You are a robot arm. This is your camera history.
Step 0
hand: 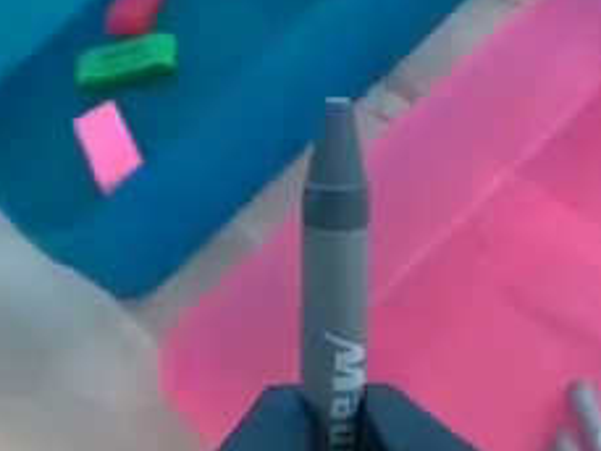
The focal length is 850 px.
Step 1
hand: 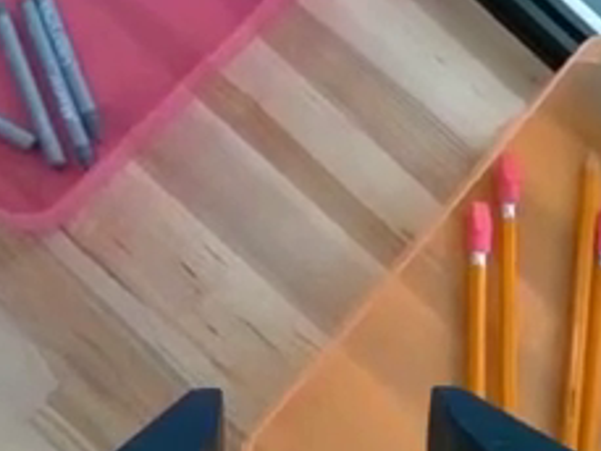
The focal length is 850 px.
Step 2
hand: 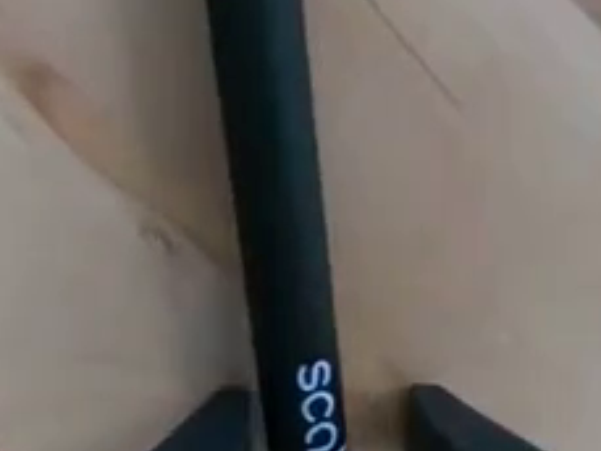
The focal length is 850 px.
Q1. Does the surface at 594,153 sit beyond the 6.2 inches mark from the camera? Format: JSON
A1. {"result": false}

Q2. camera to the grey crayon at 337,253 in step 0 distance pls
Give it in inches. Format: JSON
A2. {"result_in": 3.8}

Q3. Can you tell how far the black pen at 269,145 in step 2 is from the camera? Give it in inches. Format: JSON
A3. {"result_in": 3.1}

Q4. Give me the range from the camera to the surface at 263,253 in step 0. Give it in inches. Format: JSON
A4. {"result_in": 10.6}

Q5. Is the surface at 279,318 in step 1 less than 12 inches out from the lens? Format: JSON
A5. {"result": false}

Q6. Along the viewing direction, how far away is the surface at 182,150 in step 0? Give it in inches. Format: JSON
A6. {"result_in": 12.4}

